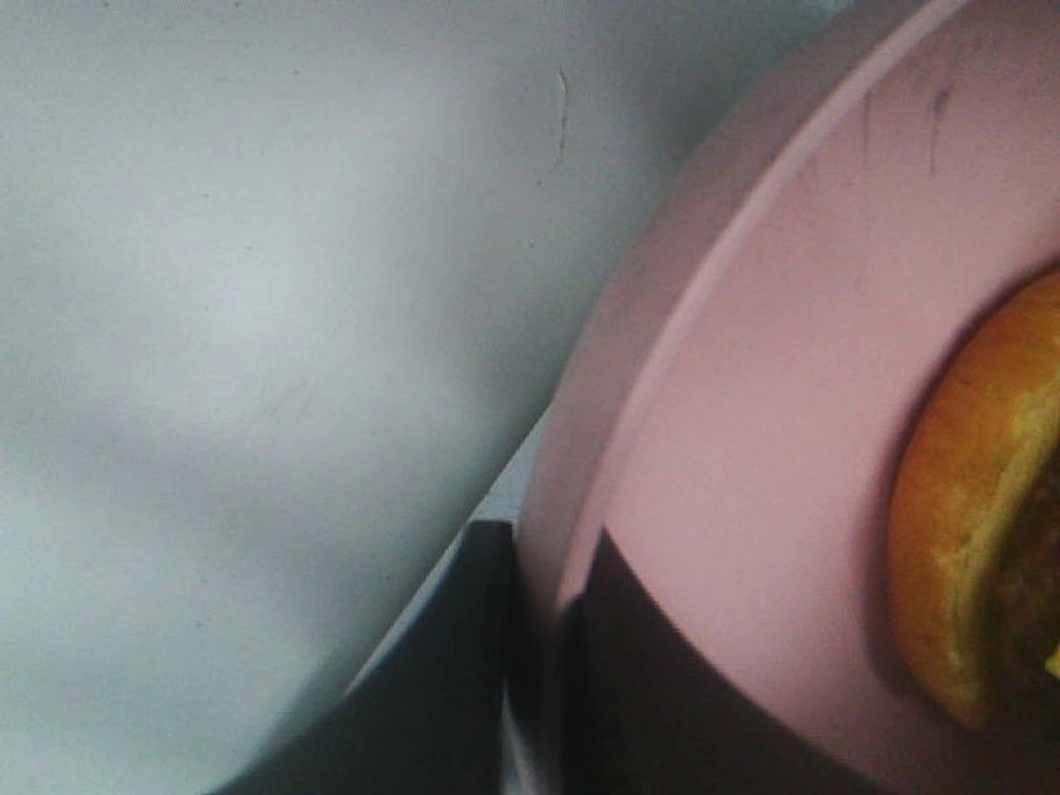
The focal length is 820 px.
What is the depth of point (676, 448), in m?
0.115
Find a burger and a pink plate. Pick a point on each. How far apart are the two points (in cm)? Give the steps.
Burger: pixel (961, 547), depth ≈ 13.2 cm
Pink plate: pixel (746, 414), depth ≈ 12.0 cm
Offset in the image plane ≈ 4.3 cm
Depth offset = 13.2 - 12.0 = 1.2 cm
Straight-line distance = sqrt(offset in the image plane^2 + depth offset^2) = sqrt(4.3^2 + 1.2^2) = 4.5 cm
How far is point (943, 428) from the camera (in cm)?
13.7
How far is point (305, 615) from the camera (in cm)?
23.0
